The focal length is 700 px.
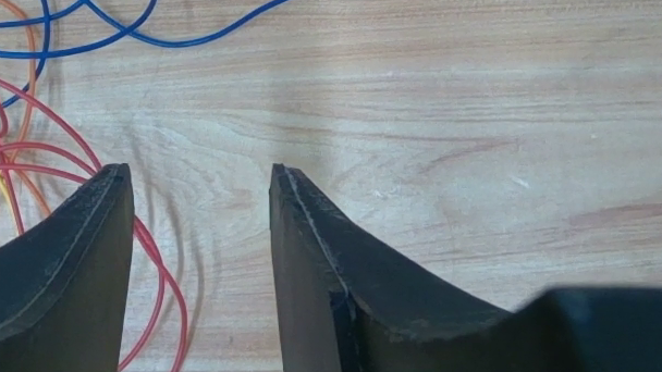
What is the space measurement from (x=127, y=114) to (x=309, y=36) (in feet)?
0.216

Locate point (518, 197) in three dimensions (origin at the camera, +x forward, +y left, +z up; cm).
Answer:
(23.2, -5.6, -0.3)

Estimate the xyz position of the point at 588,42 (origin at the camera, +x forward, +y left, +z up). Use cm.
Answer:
(22.9, -7.8, 4.5)

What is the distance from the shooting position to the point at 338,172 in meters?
0.230

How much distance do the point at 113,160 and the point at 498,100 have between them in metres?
0.125

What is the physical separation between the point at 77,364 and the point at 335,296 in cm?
3.5

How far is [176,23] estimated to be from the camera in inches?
8.92

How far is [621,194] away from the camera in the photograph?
0.232 meters

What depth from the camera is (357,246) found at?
3.98 inches

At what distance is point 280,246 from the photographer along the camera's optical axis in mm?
126

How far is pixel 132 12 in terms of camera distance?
0.742ft

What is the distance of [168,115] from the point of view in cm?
22.9

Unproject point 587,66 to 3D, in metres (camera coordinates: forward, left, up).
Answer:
(0.230, -0.077, 0.037)

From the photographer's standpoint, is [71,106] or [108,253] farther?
[71,106]

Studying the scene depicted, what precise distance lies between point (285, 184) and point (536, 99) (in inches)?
4.94

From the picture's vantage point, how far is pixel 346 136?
9.04 inches

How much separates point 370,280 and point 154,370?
0.165 meters

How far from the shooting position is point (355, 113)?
22.9 centimetres

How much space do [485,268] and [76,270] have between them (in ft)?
0.543

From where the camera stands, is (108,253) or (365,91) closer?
(108,253)

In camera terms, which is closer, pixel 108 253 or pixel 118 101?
pixel 108 253
